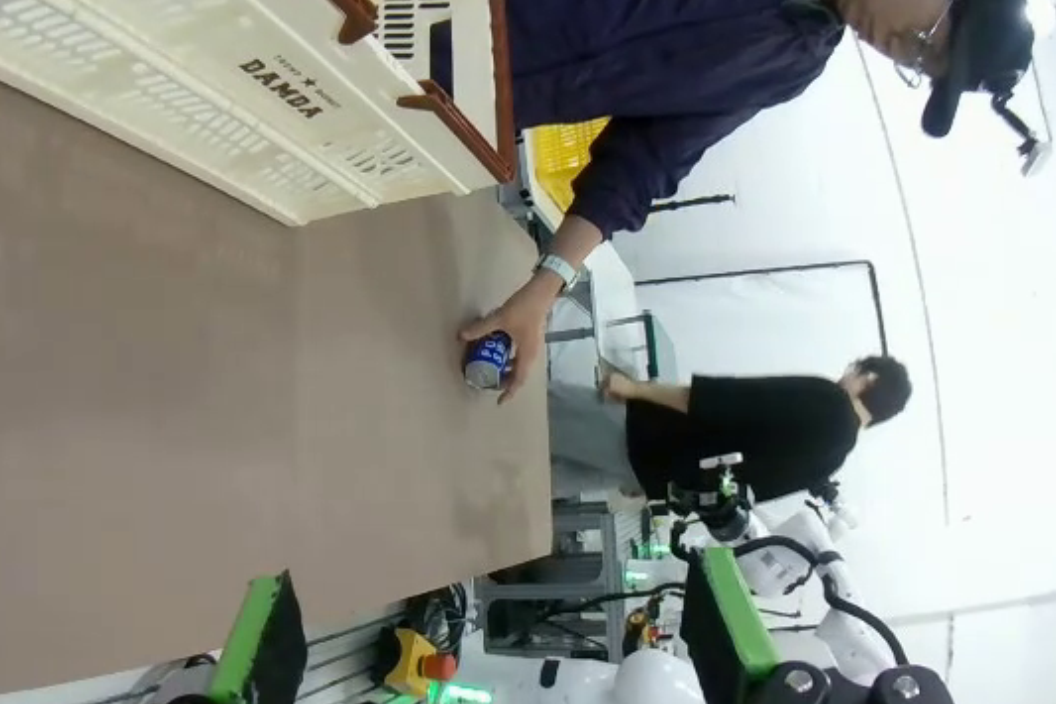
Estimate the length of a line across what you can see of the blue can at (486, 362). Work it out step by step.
Actual size ≈ 7.9 cm
Opposite edges: (480, 387), (494, 331)
Size in pixels = √((494 - 480)² + (387 - 331)²) = 58 px
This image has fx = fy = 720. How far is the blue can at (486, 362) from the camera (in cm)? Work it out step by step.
Depth = focal length · actual size / size in pixels = 720 · 7.9 / 58 = 98.1 cm
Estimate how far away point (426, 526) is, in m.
0.818
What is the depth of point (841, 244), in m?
4.343
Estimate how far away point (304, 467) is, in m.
0.608
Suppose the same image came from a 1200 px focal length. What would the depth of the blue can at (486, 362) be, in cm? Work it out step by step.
Depth = focal length · actual size / size in pixels = 1200 · 7.9 / 58 = 163.4 cm
